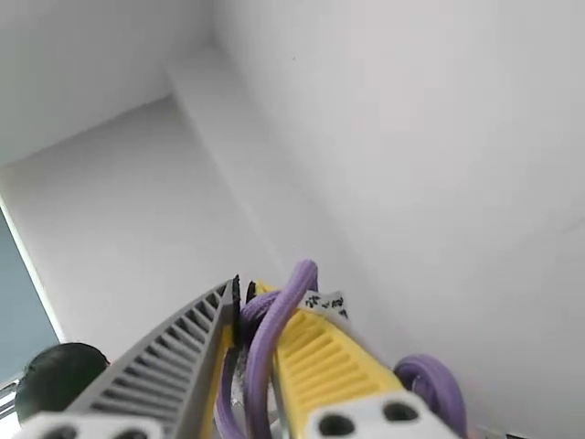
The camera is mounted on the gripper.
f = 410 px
Tell me how far into the scene the point at (20, 313) sits, measured from the camera.
[1] 3.7 ft
[2] 6.1 ft
[3] 2.3 ft
Answer: [2] 6.1 ft
